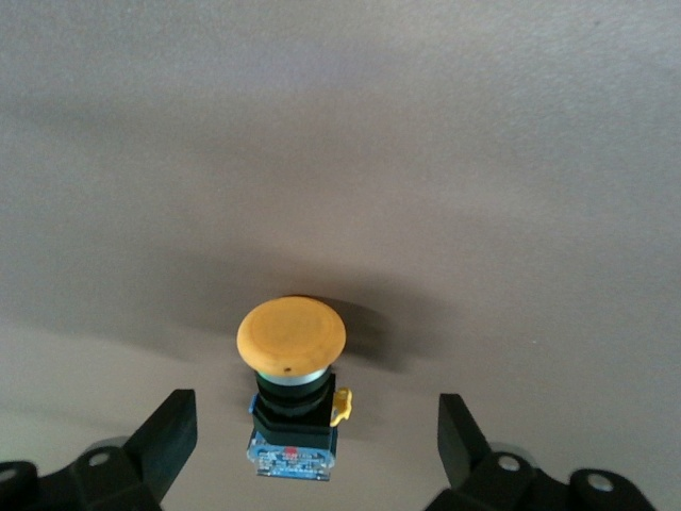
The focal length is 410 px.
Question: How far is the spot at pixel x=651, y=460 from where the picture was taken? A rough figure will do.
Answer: ~20 cm.

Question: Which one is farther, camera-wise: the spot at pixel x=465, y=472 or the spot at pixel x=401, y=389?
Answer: The spot at pixel x=401, y=389.

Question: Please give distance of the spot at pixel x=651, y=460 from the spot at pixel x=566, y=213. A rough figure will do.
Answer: ~15 cm.

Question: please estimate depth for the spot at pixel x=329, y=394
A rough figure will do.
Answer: ~17 cm.

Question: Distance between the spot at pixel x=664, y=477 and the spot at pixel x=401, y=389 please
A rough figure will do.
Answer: ~14 cm.

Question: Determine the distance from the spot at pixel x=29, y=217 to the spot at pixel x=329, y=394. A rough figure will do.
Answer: ~13 cm.

